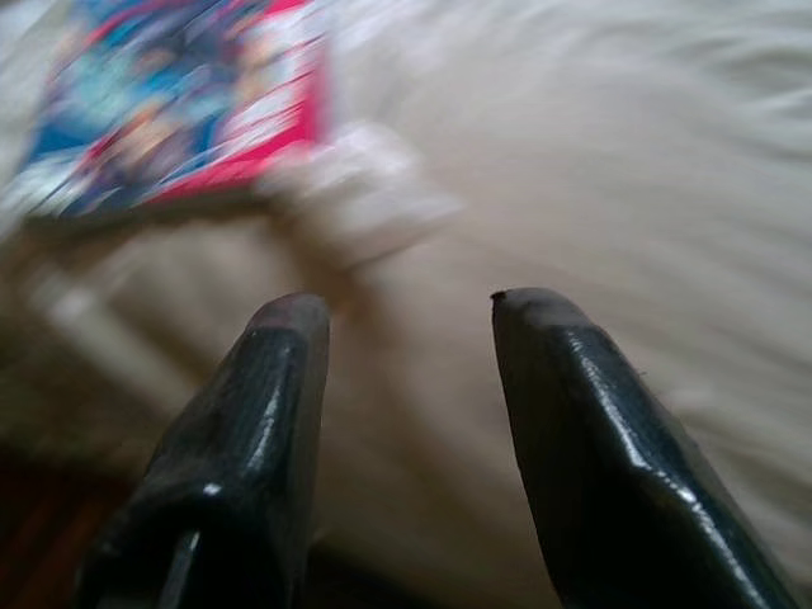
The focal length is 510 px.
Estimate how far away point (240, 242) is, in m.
0.25
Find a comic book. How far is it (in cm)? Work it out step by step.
Pixel: (179, 98)
Endpoints: (41, 109), (326, 109)
Size in the image = 326 - 41 = 285 px
Real size ≈ 17.1 cm
Depth = focal length × real size / size in the image = 510 × 17.1 / 285 = 30.6 cm
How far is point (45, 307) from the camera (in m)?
0.26
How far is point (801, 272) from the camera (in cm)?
23.2
